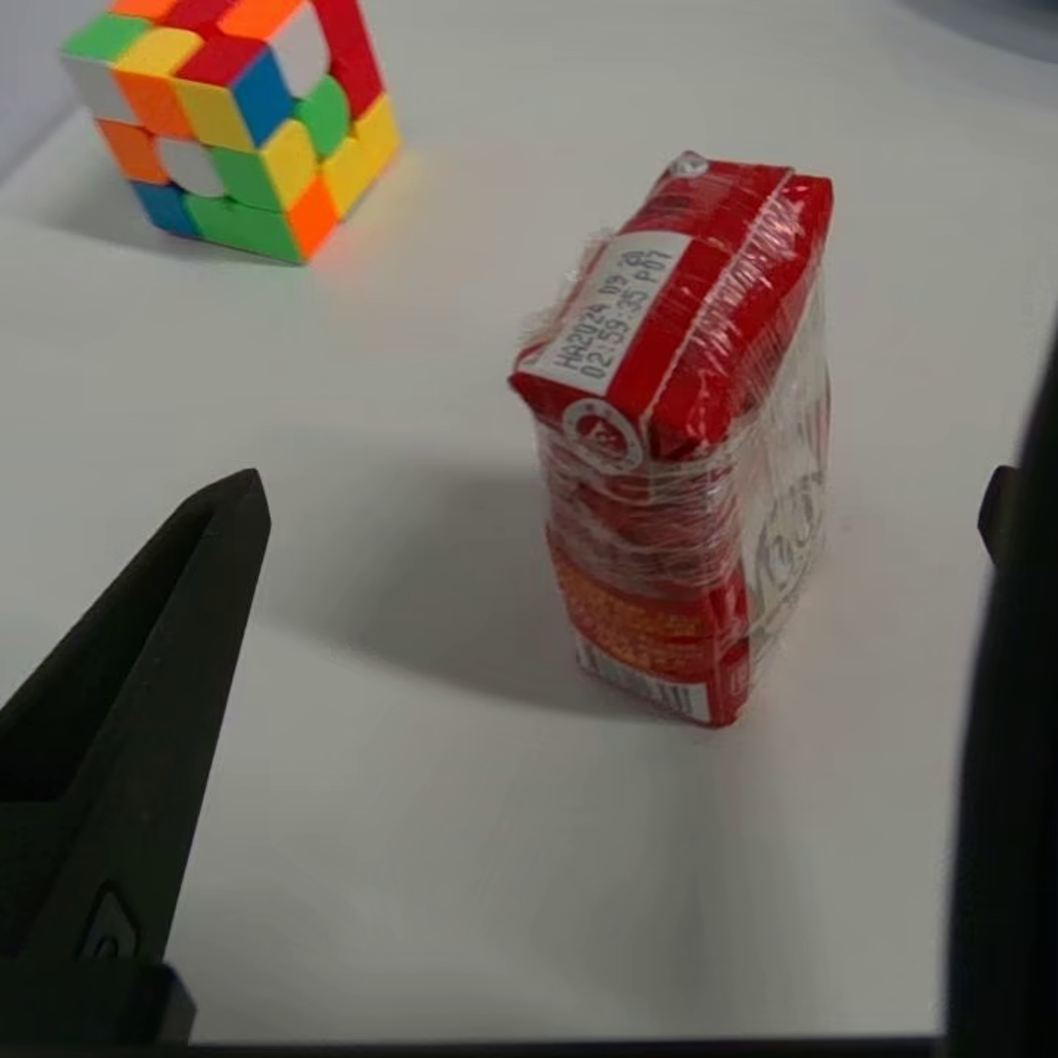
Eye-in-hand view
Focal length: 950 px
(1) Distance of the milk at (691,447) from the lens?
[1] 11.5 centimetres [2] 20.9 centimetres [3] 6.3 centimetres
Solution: 1
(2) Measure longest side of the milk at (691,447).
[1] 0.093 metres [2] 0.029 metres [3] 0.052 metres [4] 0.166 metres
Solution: 1
